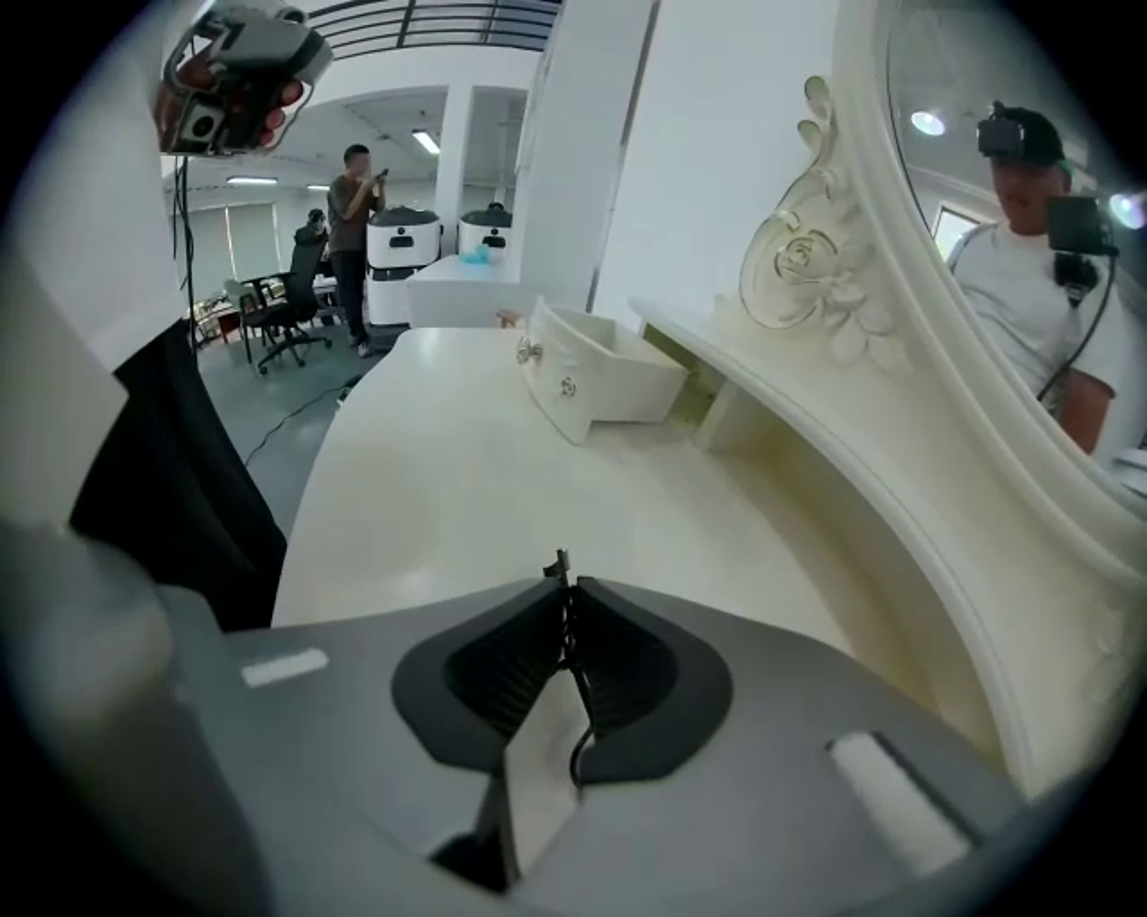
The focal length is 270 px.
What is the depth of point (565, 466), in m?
0.213
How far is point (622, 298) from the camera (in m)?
0.703
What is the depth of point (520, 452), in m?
0.217
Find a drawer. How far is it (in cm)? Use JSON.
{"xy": [603, 375], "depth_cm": 18.7}
